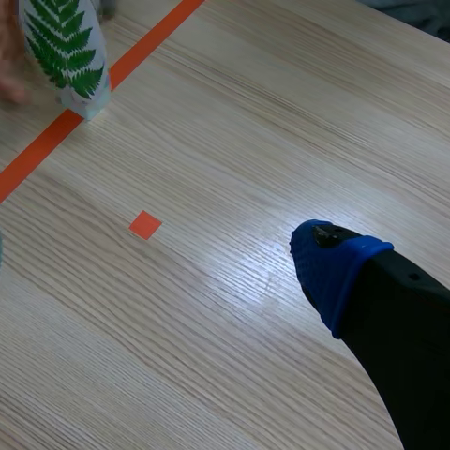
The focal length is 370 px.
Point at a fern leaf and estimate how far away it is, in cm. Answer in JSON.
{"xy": [85, 82], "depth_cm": 29.8}
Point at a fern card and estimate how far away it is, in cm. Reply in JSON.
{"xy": [60, 28], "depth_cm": 25.8}
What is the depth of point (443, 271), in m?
0.306
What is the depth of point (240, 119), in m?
0.352
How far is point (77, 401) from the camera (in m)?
0.241
